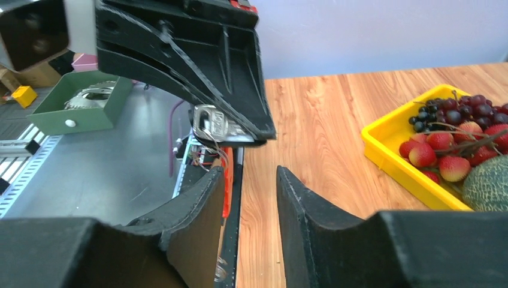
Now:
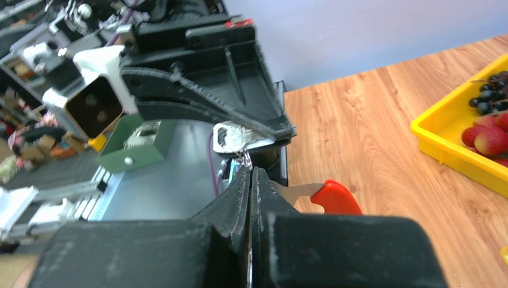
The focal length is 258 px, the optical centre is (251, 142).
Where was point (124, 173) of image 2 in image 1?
[62, 136]
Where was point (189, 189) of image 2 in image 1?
[138, 163]
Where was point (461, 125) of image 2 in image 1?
[400, 138]
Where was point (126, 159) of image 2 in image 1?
[68, 121]
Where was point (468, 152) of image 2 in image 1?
[403, 162]
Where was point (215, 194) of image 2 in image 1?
[170, 173]
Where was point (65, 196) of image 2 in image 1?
out of view
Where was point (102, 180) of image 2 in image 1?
[33, 140]
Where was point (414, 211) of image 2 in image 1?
[352, 207]
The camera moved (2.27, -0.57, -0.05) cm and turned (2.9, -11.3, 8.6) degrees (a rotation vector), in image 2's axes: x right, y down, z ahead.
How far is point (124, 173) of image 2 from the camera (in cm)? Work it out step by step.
In image 1: (62, 136)
Lens distortion: small
Corrected for the turn = (62, 136) rotated by (-2.9, 11.3, -8.6) degrees = (133, 171)
Disparity in x = 133 − 124 = 9 px, too small to triangulate
Depth by eye ≈ 72.5 cm
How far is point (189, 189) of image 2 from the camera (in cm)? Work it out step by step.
In image 1: (138, 163)
Lens distortion: small
Corrected for the turn = (138, 163) rotated by (-2.9, 11.3, -8.6) degrees = (199, 187)
Disparity in x = 199 − 189 = 10 px
Pixels from centre = 199 − 251 = -52 px
Depth = (focal length × move right − pixels from centre × move ahead) ÷ disparity = (258 × 2.27 − (-52) × (-0.05)) ÷ 10 = (585.66 − 2.6) ÷ 10 = 583.06 ÷ 10 = 58.3 cm
